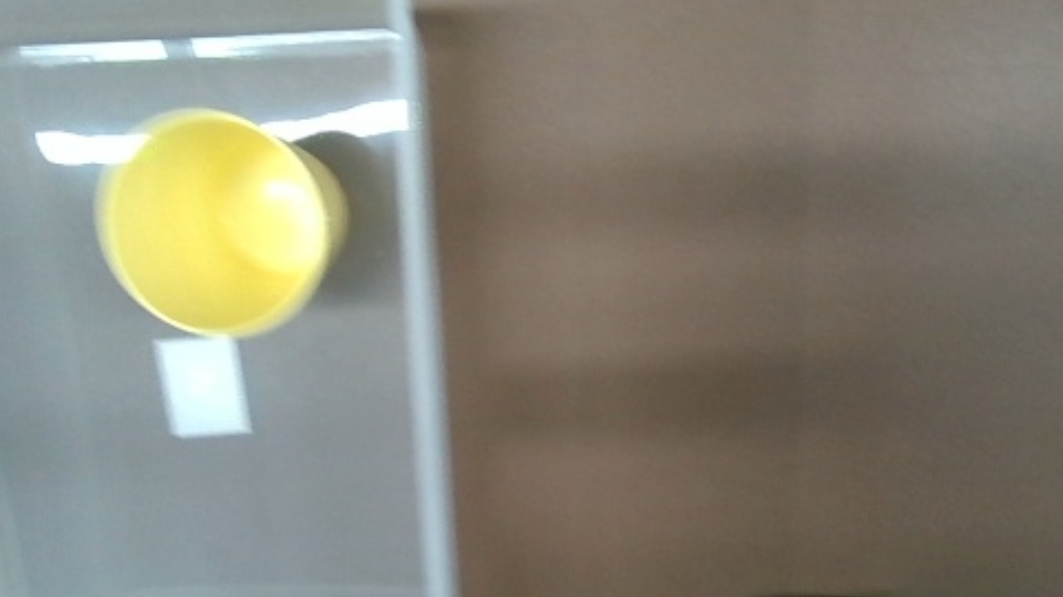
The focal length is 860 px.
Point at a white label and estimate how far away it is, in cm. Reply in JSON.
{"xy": [202, 370], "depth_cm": 39.2}
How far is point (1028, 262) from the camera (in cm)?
37.8
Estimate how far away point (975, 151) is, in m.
0.37
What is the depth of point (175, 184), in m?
0.33
